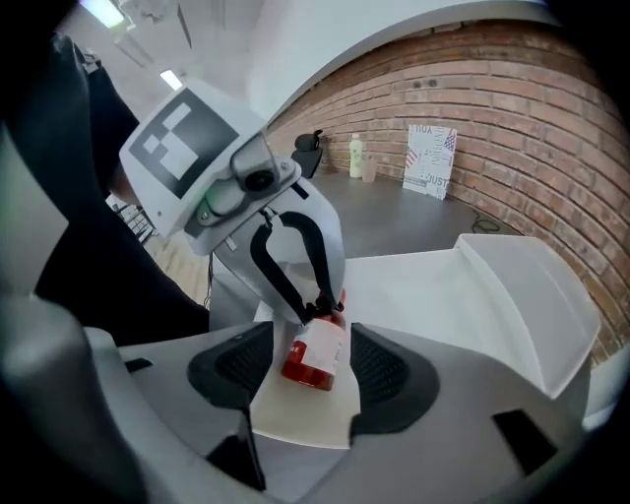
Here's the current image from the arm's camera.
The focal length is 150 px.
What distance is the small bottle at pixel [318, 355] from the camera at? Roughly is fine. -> Its depth is about 113 mm.
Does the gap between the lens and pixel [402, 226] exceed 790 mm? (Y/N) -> N
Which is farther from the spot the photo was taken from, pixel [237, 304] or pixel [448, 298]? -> Pixel [237, 304], I'd say.
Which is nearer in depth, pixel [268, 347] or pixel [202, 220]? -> pixel [268, 347]
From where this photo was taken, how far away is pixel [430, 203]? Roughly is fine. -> 432 mm, roughly.
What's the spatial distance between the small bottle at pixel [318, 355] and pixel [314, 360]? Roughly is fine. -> Close to 14 mm.
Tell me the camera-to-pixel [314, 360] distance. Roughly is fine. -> I'd say 100 mm.
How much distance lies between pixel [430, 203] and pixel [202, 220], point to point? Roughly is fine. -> 618 mm
